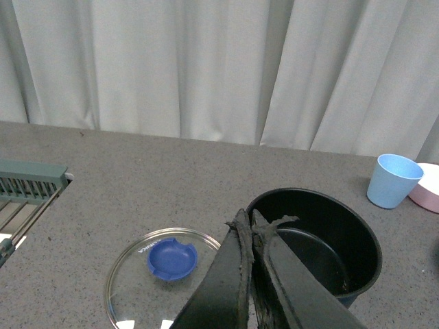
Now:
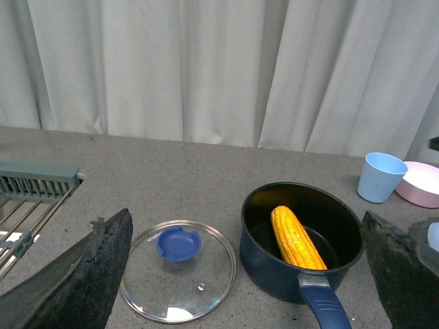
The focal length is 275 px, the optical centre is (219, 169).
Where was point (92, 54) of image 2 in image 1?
[82, 43]
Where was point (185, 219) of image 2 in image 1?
[181, 227]
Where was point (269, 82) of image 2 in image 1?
[273, 76]
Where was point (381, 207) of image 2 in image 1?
[393, 213]
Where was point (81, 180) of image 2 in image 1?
[69, 180]
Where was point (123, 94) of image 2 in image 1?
[115, 87]
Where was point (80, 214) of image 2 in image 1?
[66, 220]
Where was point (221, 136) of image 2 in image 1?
[221, 133]
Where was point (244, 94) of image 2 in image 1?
[246, 89]
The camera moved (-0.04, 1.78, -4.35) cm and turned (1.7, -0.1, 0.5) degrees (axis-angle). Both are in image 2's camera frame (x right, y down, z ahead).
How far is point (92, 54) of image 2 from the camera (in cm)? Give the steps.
In image 1: (82, 43)
Lens distortion: small
Without the rotation = (82, 43) rotated by (-1.7, 0.1, -0.5) degrees = (83, 54)
Shift in x = 83 - 92 = -9 px, too small to triangulate
Depth by eye: about 63.3 cm
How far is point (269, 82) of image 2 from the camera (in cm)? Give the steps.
In image 1: (273, 76)
Lens distortion: small
Without the rotation = (273, 76) rotated by (-1.7, 0.1, -0.5) degrees = (272, 85)
Shift in x = 272 - 269 = 3 px, too small to triangulate
Depth by eye: about 62.7 cm
